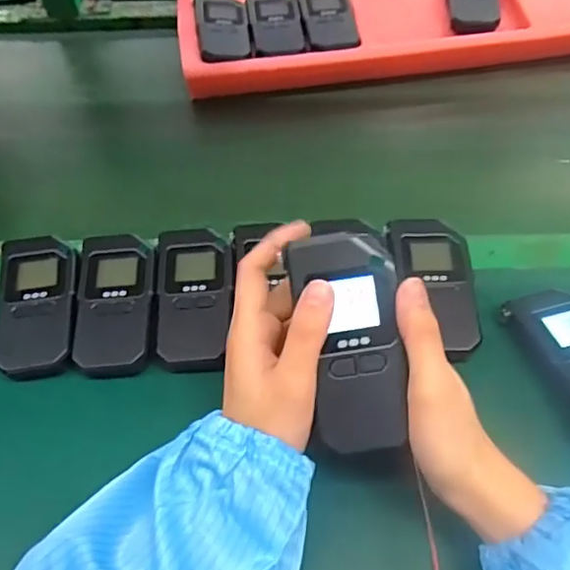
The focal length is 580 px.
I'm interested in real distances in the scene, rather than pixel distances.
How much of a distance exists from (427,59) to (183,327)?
16.54 inches

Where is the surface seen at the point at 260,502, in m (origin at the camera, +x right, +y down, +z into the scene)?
(-0.012, 0.109, 0.287)

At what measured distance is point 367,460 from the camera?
358 millimetres

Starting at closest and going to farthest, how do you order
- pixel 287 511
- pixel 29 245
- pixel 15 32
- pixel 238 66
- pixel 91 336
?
pixel 287 511 → pixel 91 336 → pixel 29 245 → pixel 238 66 → pixel 15 32

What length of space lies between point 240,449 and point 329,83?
0.466 m

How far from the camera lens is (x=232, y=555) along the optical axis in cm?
28.2

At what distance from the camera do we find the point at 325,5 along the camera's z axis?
0.641 m

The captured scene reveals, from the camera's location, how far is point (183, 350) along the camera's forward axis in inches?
16.08

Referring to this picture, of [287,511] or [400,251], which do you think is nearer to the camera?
[287,511]

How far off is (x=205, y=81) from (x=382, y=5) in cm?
23.1

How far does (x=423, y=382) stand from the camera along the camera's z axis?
0.972 ft

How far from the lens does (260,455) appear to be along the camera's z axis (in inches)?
11.65

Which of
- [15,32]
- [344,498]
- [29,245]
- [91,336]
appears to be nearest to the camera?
[344,498]

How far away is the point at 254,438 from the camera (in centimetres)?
30.1

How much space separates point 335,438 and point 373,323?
6.5 centimetres

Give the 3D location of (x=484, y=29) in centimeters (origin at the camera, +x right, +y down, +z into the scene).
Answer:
(21.8, -27.8, 62.9)

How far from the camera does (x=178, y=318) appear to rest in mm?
415

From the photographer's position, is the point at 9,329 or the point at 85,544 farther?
the point at 9,329

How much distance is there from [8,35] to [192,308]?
18.75 inches

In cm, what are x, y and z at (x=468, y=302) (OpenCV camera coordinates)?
(13.2, 1.3, 41.4)

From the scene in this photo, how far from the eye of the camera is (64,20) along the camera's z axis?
0.704m

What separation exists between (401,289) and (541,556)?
0.141m
